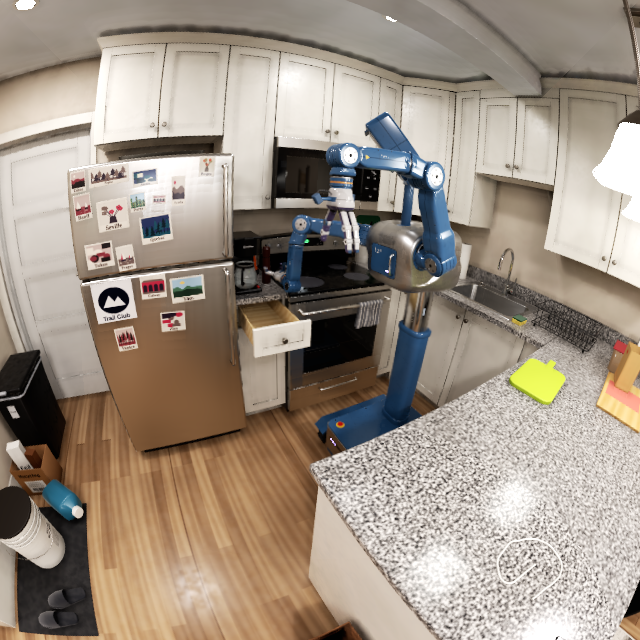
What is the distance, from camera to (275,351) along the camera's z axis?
1442mm

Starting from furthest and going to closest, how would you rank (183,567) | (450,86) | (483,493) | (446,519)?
(450,86) → (183,567) → (483,493) → (446,519)

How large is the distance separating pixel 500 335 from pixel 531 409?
0.81 meters

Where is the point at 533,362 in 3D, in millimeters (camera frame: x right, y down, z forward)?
(927, 185, 1091)

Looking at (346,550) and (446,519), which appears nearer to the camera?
(446,519)

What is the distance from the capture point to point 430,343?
2.09 metres

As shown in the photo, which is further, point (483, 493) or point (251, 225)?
point (251, 225)

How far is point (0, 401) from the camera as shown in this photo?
102.0 centimetres

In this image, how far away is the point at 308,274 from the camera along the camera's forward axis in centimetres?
203.8

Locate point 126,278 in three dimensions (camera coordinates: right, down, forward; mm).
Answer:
(-854, -183, 1151)

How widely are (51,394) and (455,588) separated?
2422 millimetres

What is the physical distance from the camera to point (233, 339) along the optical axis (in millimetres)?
1477

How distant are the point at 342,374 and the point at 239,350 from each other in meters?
0.78

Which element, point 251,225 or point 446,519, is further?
point 251,225

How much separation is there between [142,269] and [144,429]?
0.93 metres

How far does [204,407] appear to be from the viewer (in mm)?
1617

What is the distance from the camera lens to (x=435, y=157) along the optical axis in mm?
1919

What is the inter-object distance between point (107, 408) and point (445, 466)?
7.638ft

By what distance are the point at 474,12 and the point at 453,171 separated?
4.092 feet

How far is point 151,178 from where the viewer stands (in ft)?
3.39

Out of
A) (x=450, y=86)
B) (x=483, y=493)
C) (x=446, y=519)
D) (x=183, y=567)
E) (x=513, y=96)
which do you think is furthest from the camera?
(x=450, y=86)

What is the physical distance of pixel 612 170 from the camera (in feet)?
0.95

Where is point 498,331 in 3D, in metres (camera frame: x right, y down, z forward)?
(1.038, 0.067, 1.564)
